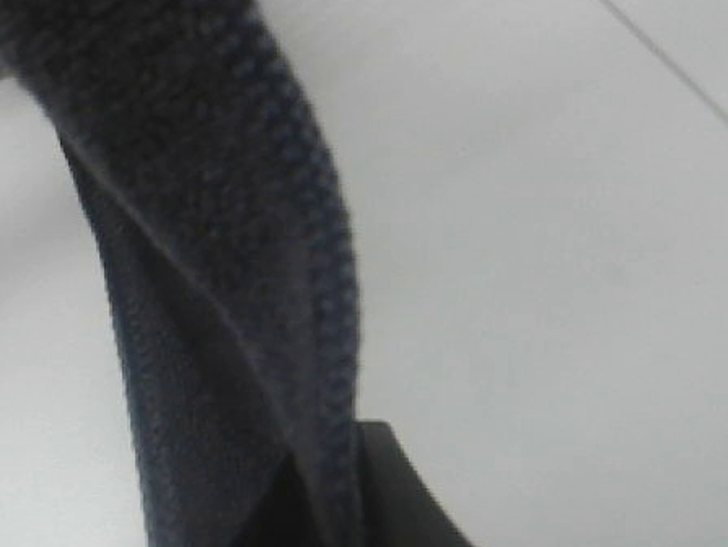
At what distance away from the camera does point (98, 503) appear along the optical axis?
0.449 m

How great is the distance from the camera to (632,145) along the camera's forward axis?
54.5 cm

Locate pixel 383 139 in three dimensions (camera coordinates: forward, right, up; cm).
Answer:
(53.0, 1.3, 8.7)

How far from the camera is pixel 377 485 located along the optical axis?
0.096 meters

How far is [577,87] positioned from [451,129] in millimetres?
93

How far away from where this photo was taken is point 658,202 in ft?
1.753

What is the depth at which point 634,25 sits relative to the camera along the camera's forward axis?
1.875 ft

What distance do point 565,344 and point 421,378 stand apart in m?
0.093

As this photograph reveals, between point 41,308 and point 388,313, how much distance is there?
206 millimetres

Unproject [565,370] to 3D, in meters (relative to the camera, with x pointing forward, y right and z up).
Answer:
(0.497, 0.122, -0.059)

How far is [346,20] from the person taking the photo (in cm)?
55.3

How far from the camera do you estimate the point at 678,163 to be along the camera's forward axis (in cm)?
54.4

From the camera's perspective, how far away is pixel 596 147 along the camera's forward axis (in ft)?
1.781

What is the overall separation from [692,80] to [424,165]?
0.194m
